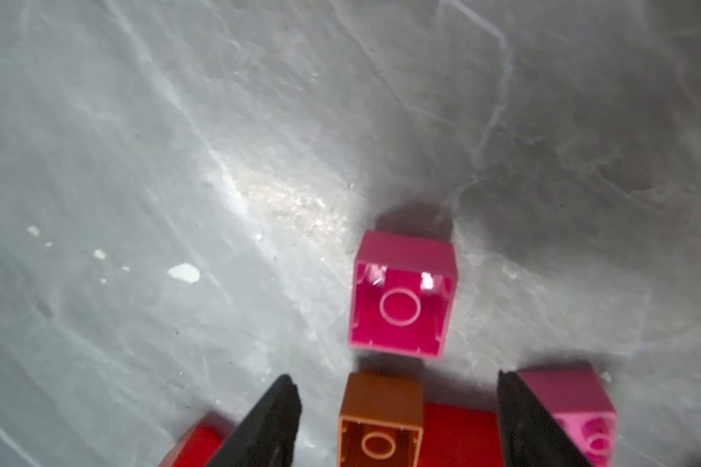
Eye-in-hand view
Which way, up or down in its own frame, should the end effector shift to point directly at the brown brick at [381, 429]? down
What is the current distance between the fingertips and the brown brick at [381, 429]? 4.9 centimeters
